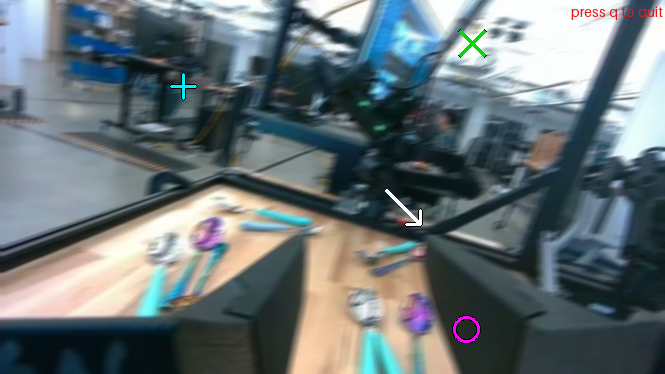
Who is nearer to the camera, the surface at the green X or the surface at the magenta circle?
the surface at the magenta circle

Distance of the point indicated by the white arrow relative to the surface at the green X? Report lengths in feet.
16.0 feet

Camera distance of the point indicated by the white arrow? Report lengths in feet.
2.7 feet

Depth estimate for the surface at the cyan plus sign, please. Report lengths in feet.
14.3 feet

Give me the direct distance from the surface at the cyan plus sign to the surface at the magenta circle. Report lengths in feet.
16.2 feet

